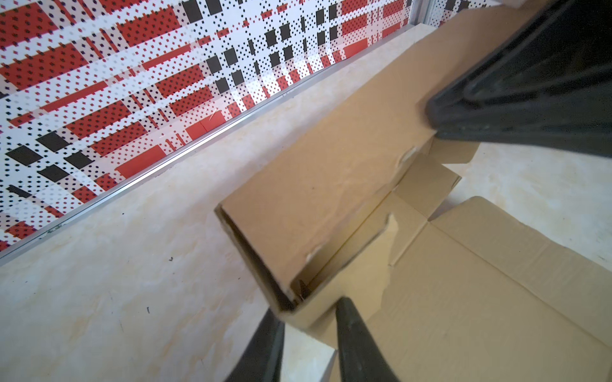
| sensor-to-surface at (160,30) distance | 27.6 cm. |
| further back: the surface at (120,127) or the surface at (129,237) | The surface at (120,127). |
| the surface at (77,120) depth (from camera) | 27.5 cm. |
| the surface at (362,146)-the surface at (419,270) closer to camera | The surface at (362,146). |
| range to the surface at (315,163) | 9.1 cm. |
